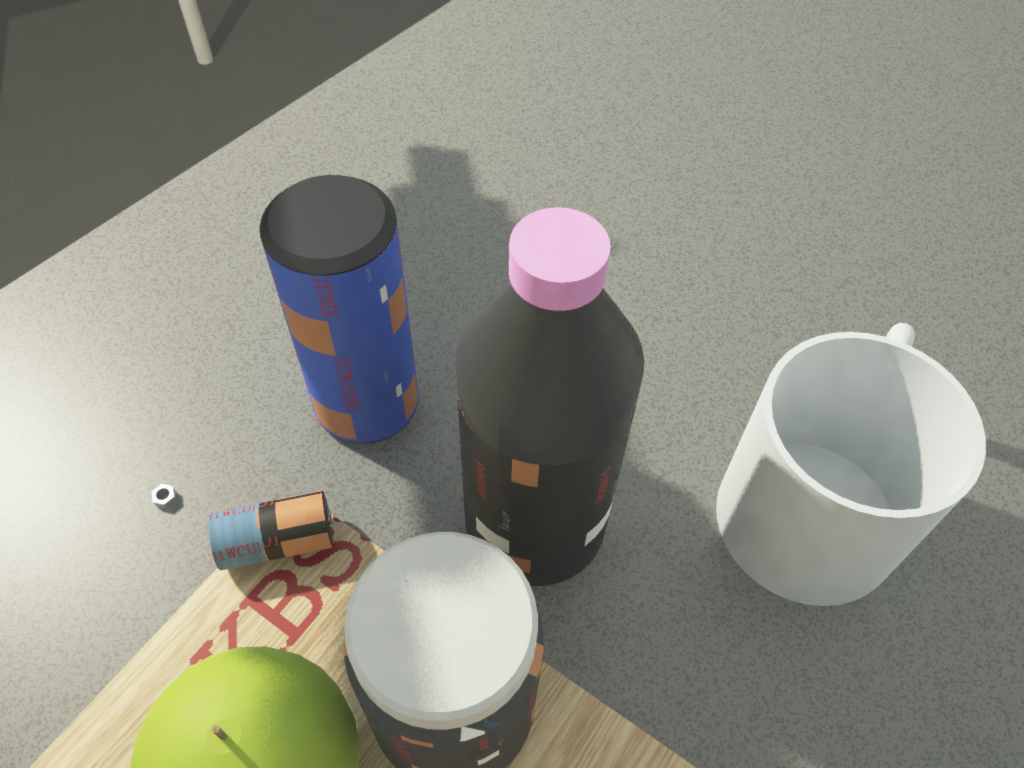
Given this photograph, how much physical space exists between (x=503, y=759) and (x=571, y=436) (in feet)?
0.43

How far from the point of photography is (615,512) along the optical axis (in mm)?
426

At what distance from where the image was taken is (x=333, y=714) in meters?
0.32

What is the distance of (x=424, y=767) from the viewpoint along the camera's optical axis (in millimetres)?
319

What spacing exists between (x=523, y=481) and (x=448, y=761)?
99 millimetres

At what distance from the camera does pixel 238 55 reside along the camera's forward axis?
5.487 ft

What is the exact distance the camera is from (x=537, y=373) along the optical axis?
0.937 feet

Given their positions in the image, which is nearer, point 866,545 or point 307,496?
point 866,545

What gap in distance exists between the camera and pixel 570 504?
34.0 cm

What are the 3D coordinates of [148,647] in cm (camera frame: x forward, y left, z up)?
(38.5, 15.6, -11.3)

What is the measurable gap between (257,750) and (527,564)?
0.14 metres

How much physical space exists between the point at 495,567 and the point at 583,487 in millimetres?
52

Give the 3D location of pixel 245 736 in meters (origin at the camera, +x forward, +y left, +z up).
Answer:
(0.296, 0.088, -0.116)

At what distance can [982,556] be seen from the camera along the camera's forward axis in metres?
0.42

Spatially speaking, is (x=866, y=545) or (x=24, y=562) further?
(x=24, y=562)

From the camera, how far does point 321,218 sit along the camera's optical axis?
34.6 cm

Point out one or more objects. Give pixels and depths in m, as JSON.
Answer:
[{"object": "battery", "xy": [270, 530], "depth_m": 0.389}, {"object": "bottle", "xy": [547, 399], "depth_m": 0.289}]

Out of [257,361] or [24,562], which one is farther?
[257,361]
